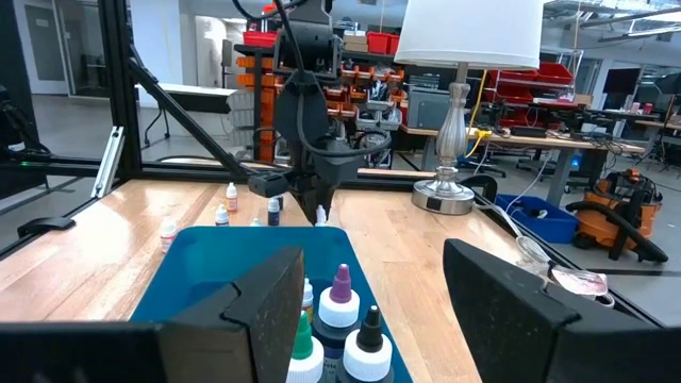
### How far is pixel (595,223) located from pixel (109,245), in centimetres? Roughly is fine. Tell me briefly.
The 3D distance between pixel (595,223) and pixel (109,245) comes to 290 cm.

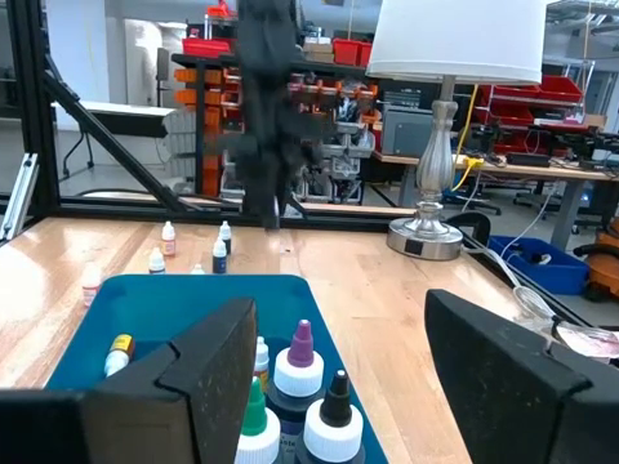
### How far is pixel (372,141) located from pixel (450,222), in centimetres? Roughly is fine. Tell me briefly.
The 3D distance between pixel (372,141) and pixel (450,222) comes to 155 cm.

